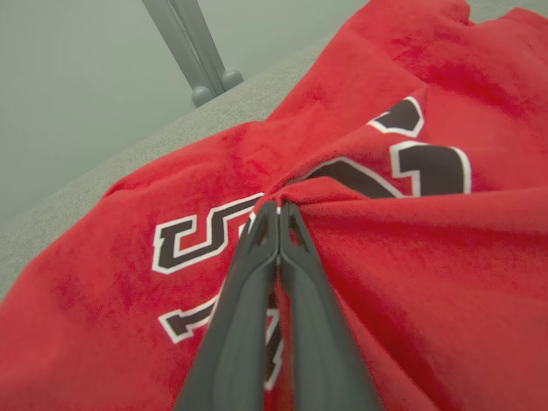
[request] Taking 0.1m as the threshold, is pixel <68, 215> beyond it from the camera? Yes or no?
[reply] yes
[request] Pixel <26, 234> — depth?
[reply] about 0.215m
[request] From where the camera stands, is pixel <96, 68> or pixel <84, 193> closer?
[reply] pixel <84, 193>
[request] Depth reading at pixel <25, 228>?
[reply] about 0.222m
[request] Now find how far pixel <25, 228> is from pixel <68, 215>.
[reply] about 0.046m
